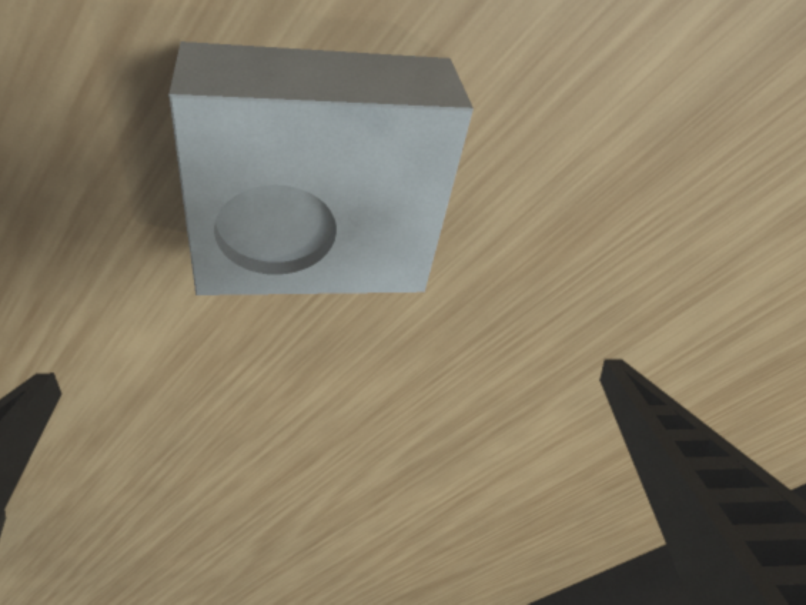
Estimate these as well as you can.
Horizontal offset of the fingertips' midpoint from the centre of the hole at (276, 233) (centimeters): 1.3
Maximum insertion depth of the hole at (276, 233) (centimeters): 0.5
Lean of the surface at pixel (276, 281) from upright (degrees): 89
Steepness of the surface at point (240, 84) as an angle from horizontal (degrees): 90
